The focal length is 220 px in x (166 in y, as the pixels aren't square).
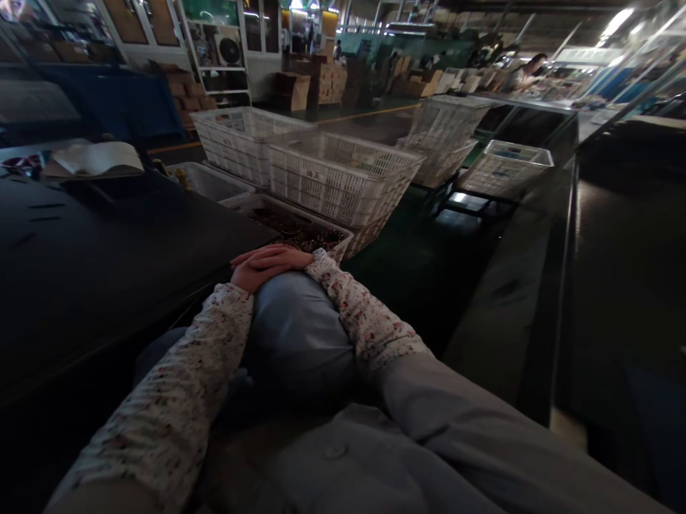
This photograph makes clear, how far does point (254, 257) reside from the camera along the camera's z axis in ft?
1.080

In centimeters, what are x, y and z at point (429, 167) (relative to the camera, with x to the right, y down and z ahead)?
(56.9, -80.3, 162.5)

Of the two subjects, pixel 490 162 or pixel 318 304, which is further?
pixel 490 162

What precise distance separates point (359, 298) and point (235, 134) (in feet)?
3.684

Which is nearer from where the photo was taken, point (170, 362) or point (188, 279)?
point (170, 362)

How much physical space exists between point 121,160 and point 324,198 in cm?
66.8

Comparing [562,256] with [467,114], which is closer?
[562,256]

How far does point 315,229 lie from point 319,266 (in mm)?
717

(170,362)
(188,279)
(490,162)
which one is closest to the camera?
(170,362)

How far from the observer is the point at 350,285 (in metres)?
0.352

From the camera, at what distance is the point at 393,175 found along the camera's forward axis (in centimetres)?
84.3

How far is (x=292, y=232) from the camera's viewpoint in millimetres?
1043

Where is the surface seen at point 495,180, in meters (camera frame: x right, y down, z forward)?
(1.072, -0.729, 1.796)

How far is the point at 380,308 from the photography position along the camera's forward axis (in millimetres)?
342

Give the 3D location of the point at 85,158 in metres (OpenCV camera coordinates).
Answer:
(-0.609, -0.311, 0.449)

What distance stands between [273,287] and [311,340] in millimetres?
106

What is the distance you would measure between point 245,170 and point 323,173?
517 millimetres

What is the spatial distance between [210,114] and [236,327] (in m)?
1.520

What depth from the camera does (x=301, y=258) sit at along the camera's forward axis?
0.347 m

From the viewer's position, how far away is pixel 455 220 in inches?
81.39

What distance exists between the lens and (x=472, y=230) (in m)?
1.893

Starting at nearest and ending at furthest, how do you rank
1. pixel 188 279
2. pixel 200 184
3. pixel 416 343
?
pixel 416 343 < pixel 188 279 < pixel 200 184

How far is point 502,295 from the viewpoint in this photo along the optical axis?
0.788 m
